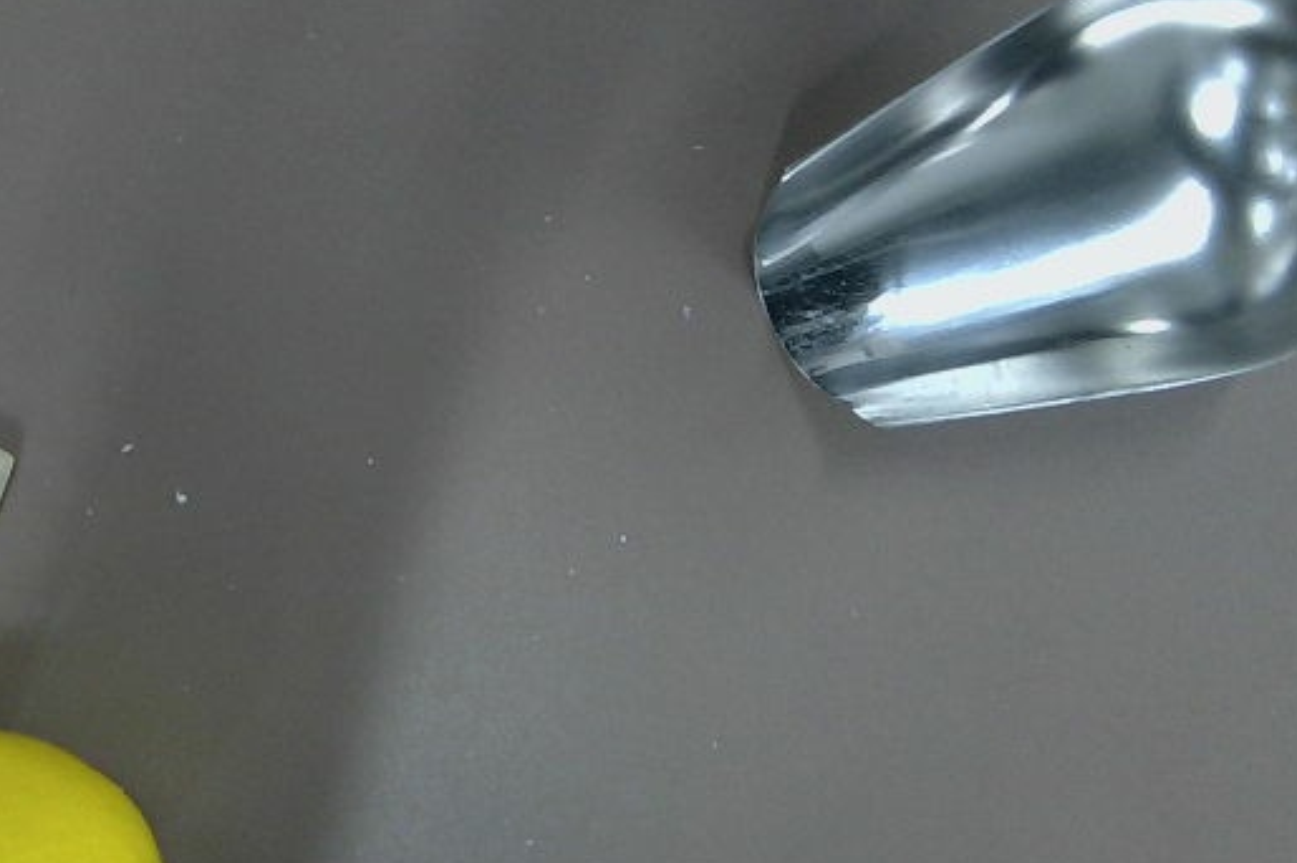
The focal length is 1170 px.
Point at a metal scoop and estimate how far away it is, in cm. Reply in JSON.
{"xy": [1103, 208], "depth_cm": 28.7}
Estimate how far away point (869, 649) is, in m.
0.313
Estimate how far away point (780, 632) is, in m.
0.313
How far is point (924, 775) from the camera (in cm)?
31.4
